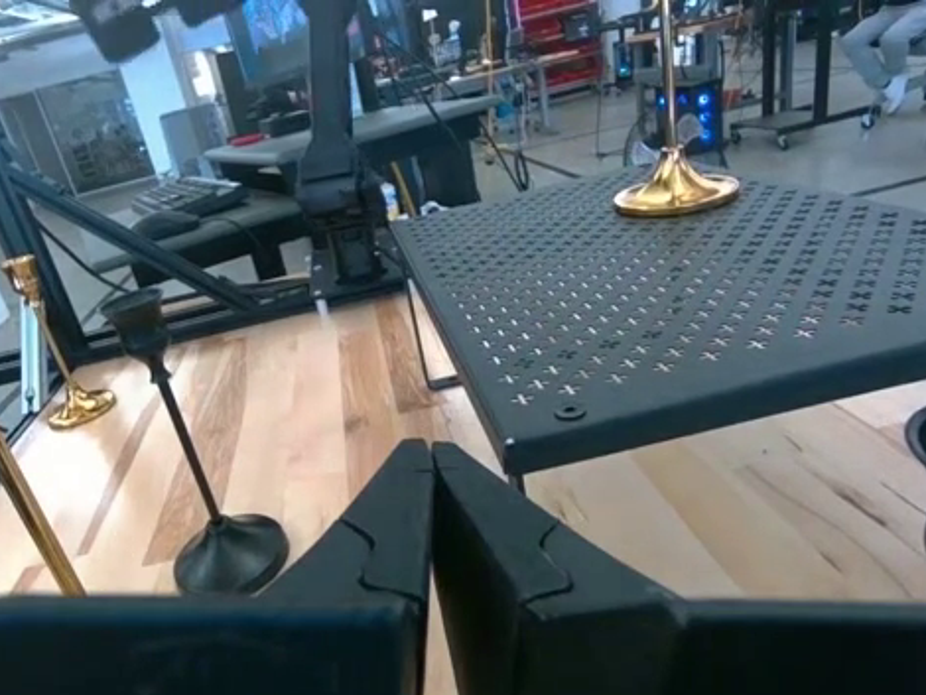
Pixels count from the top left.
Question: If the right half of the photo were blacked out, could you still see the part of the black candle holder at pixel 231,560?
Answer: yes

Question: If the goal is to get the gold cup at pixel 680,189 farther from the photo's vertical midline, should I tap its right or left side?
Answer: left

Question: Relative to the gold cup at pixel 680,189, does the gripper go away from or toward it when sliding slightly left in the camera's view?
Answer: away from

Question: If this photo were rotated 180 degrees, would the black candle holder at pixel 231,560 end up left of centre?
Answer: no

